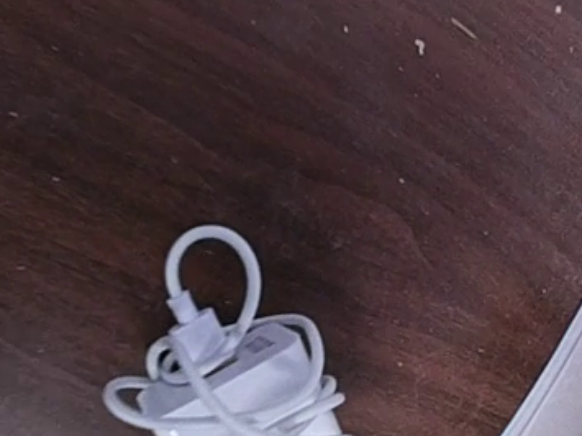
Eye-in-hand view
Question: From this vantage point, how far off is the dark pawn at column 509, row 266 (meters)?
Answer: I can't see the dark pawn here.

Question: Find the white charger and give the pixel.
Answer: column 240, row 422

